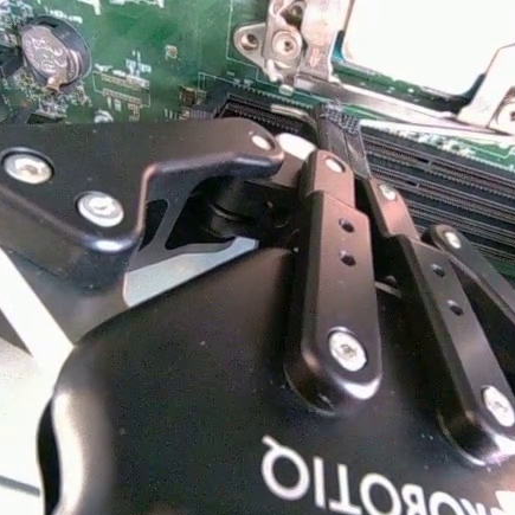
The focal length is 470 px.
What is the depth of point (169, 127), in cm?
9.2
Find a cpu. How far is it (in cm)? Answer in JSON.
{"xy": [442, 39], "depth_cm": 12.3}
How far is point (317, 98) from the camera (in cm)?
15.1
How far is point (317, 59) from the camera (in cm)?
13.6
